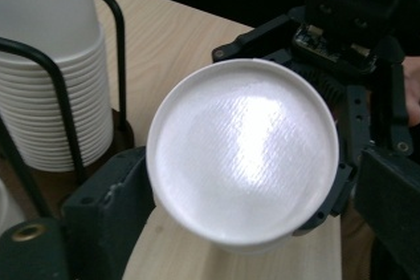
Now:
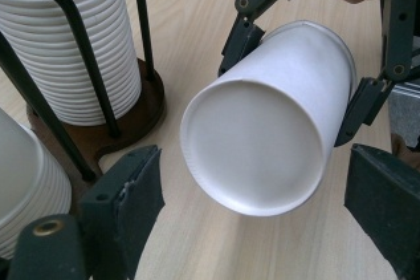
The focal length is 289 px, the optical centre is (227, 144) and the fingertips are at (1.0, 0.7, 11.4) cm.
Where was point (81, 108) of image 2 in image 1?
[51, 155]
